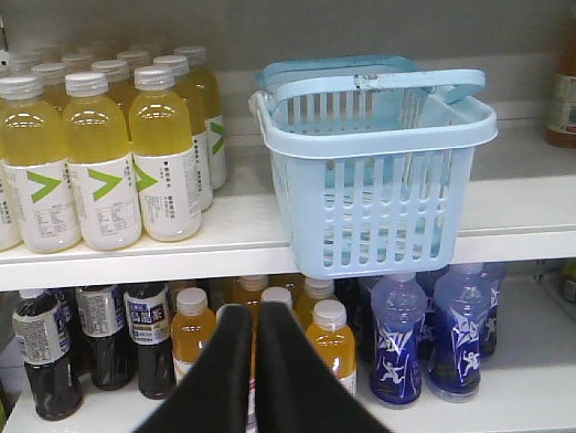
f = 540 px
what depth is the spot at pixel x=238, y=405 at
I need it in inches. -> 3.2 in
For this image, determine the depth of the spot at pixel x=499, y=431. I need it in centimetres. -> 73.9 cm
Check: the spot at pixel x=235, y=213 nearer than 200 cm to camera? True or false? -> True
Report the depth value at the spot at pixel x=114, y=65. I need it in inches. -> 22.7 in
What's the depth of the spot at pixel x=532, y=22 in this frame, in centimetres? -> 85.2 cm
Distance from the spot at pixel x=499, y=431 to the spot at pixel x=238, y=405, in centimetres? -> 75.8 cm
